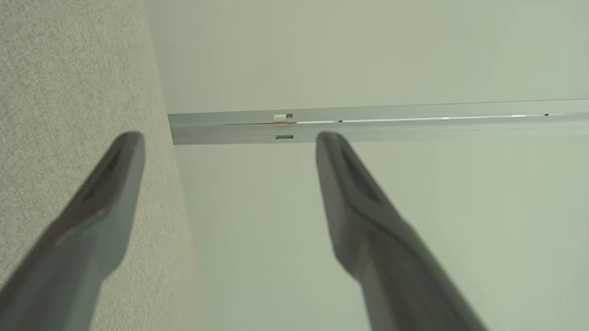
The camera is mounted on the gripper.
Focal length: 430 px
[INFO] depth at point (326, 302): 0.92 m
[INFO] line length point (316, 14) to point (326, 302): 0.56 m
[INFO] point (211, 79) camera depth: 0.77 m
